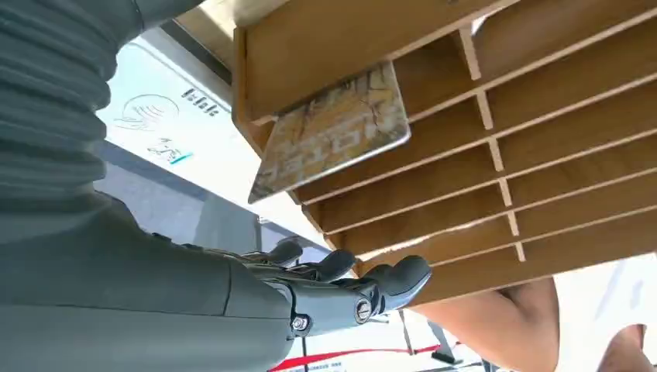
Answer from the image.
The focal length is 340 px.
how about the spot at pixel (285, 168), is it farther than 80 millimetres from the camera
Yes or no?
Yes

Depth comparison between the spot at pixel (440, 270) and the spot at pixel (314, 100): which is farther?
The spot at pixel (440, 270) is further.

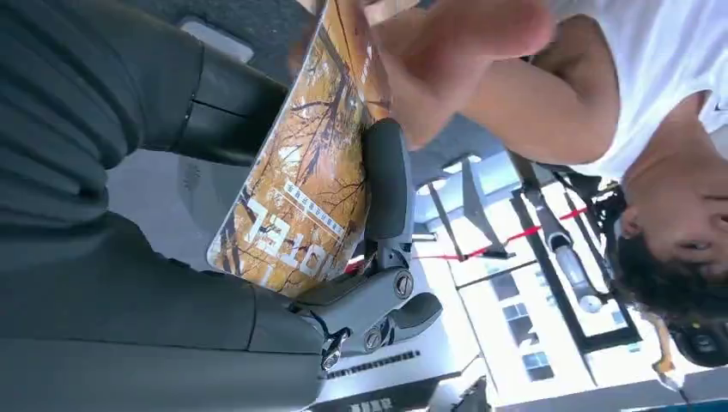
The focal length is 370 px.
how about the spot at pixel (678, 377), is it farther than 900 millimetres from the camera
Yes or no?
Yes

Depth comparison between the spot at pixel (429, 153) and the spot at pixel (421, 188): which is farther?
The spot at pixel (421, 188) is further.

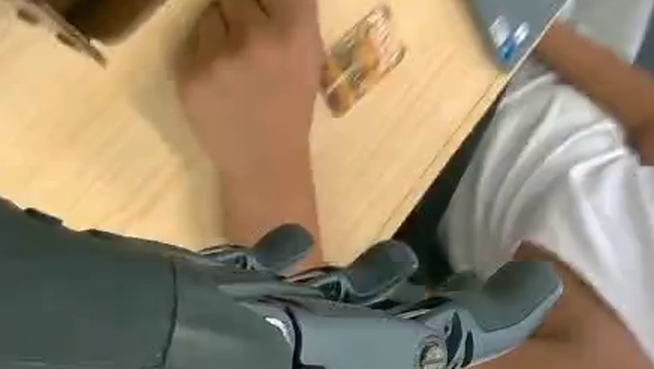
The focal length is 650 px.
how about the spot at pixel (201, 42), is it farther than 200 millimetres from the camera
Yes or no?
Yes

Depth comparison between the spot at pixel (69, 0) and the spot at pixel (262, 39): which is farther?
The spot at pixel (262, 39) is further.

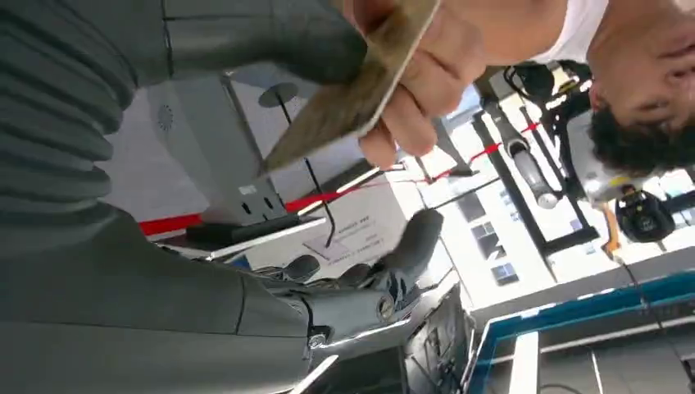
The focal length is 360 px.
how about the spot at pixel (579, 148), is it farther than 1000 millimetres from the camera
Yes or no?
Yes

